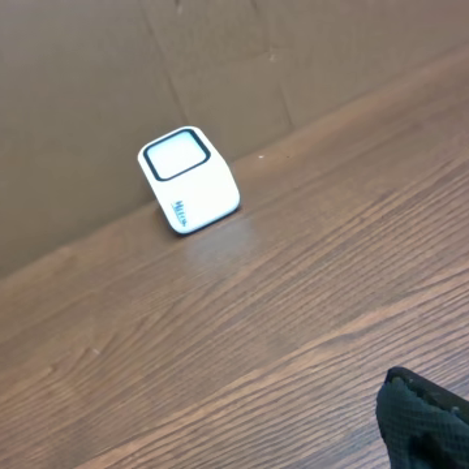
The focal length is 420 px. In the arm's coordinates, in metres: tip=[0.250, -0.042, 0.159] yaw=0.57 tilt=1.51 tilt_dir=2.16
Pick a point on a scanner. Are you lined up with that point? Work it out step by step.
Scanner: at (189, 180)
Going straight down, the gripper lands: below the picture
Error right in the picture ≈ -0.024 m
Error up in the picture ≈ 0.387 m
Picture right, in the arm's axes = (cos(yaw), sin(yaw)) = (cos(0.57), sin(0.57)) = (0.842, 0.540)
Picture up, in the arm's axes = (-sin(yaw), cos(yaw)) = (-0.540, 0.842)
Move = error right × picture right + error up × picture up = -0.024 × (0.842, 0.540) + 0.387 × (-0.540, 0.842) = (-0.229, 0.313) m
Goal = tip + move = (0.250, -0.042) + (-0.229, 0.313) = (0.021, 0.271) m
Length of the move = √((-0.229)² + 0.313²) = 0.388 m
Lined up (within 0.02 m)? 0.388 ≥ 0.02, so no
